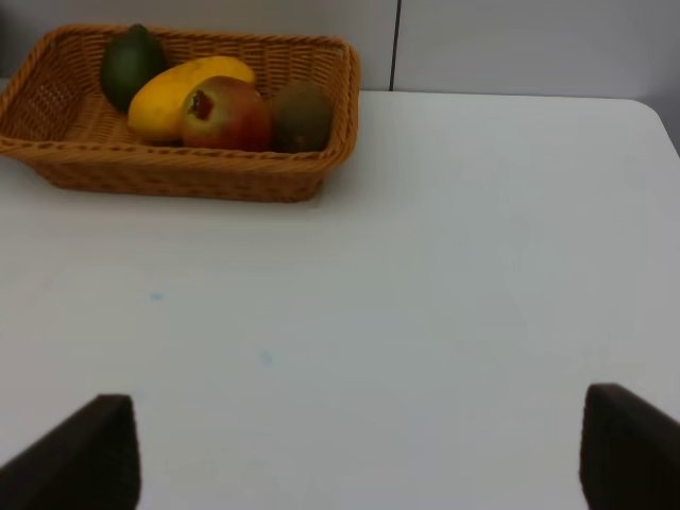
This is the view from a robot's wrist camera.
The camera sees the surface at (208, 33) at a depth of 0.626 m.
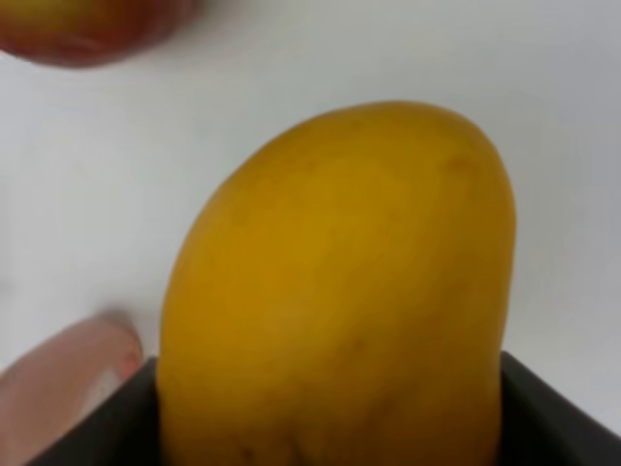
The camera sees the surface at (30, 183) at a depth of 0.216 m.
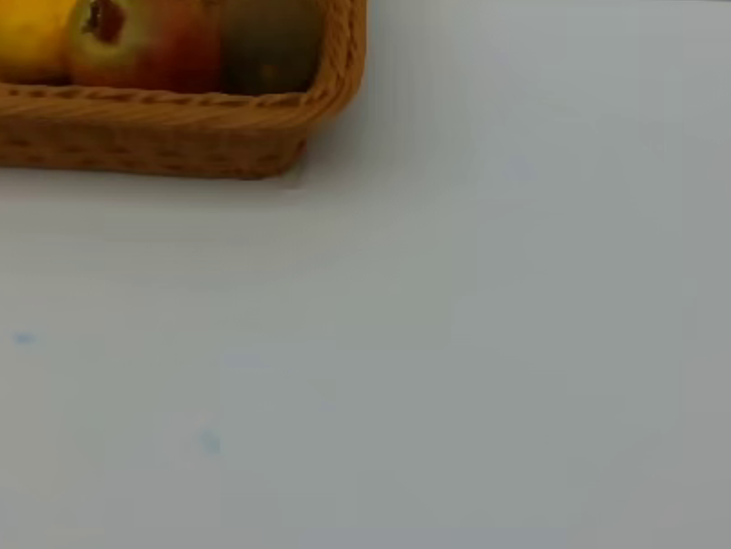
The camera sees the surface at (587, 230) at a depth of 0.543 m.
